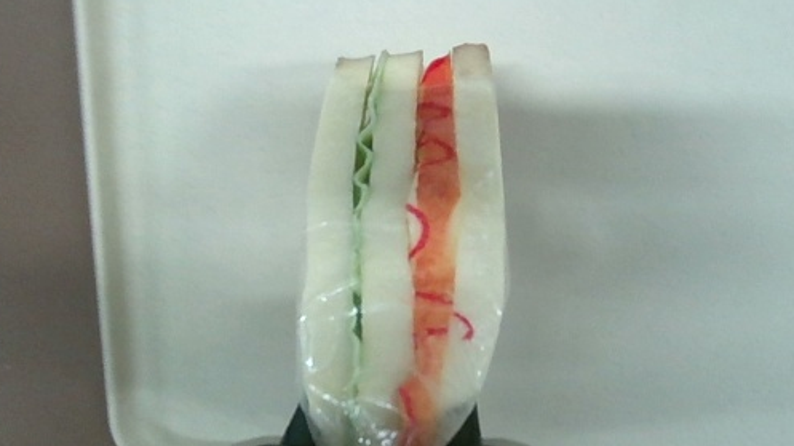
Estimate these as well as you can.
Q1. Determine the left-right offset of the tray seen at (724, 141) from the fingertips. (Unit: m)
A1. 0.122 metres to the right.

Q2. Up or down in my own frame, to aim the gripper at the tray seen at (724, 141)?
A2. Up.

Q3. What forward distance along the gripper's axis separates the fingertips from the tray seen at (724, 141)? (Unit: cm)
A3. 8.6 centimetres.

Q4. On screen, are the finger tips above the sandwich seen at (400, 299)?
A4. No.

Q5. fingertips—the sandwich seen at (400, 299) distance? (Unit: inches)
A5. 2.0 inches.

